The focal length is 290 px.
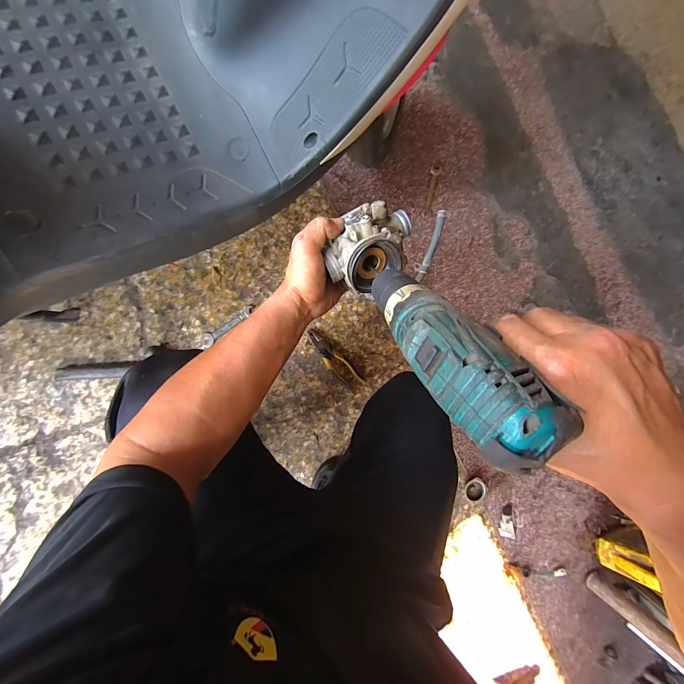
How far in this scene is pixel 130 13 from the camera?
37.7 centimetres

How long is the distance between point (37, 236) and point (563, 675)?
1.494m

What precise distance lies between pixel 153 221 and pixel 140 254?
0.153 ft

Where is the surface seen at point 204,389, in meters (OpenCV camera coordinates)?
(-0.127, 0.044, 0.271)

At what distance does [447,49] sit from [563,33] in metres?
0.423

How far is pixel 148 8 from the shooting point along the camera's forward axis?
380 mm

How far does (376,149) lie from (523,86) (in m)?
0.645

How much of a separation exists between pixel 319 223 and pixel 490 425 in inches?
9.68

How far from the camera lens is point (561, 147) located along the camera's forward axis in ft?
2.896

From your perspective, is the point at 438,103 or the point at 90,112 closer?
the point at 90,112

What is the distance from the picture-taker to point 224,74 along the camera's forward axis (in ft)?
1.234

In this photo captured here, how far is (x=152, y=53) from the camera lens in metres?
0.379

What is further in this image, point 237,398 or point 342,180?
point 342,180

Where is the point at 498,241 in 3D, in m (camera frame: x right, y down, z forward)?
(0.449, -0.288, 0.842)

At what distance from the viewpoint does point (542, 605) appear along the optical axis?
2.663 ft

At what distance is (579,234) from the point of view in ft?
2.893

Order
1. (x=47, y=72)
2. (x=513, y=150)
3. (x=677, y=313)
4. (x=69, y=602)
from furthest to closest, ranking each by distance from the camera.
1. (x=677, y=313)
2. (x=513, y=150)
3. (x=47, y=72)
4. (x=69, y=602)

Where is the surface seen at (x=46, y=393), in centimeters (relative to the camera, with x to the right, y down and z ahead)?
(-61.7, 10.8, 61.2)

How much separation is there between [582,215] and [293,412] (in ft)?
3.380

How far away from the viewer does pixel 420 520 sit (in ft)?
1.377

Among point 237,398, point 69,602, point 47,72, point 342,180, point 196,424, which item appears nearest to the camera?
point 69,602

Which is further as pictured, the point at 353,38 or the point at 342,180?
the point at 342,180

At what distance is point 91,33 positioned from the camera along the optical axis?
0.363 metres
